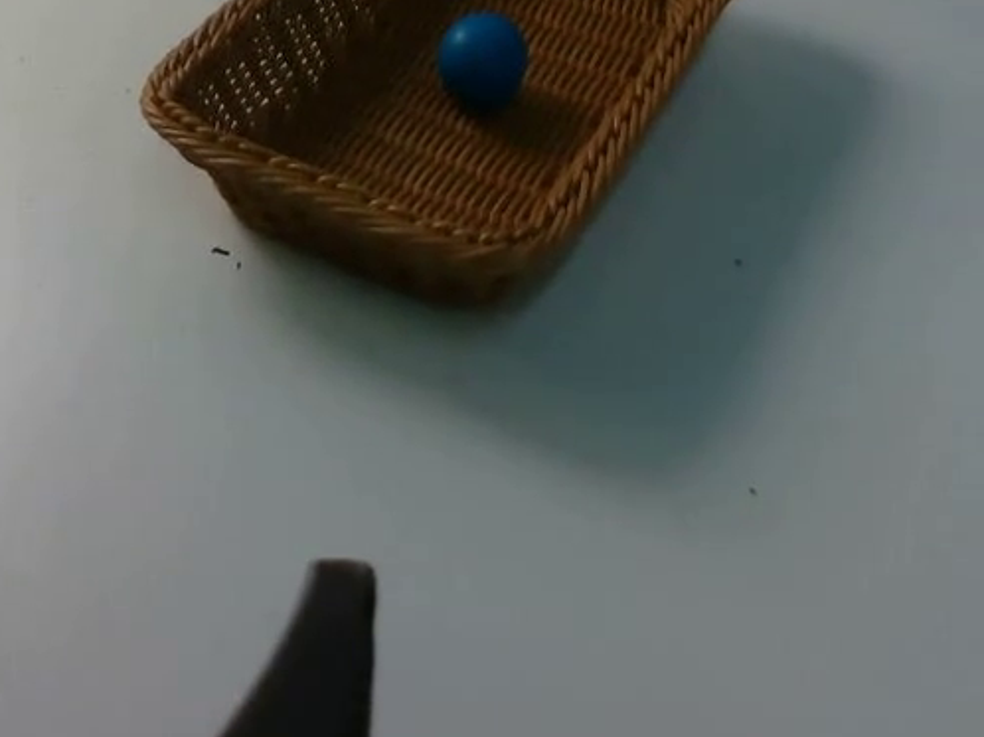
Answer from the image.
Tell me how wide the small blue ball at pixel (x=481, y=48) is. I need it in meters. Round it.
0.04 m
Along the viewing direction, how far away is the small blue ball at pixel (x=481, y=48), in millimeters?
560 mm
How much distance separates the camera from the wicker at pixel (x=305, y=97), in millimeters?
587 mm
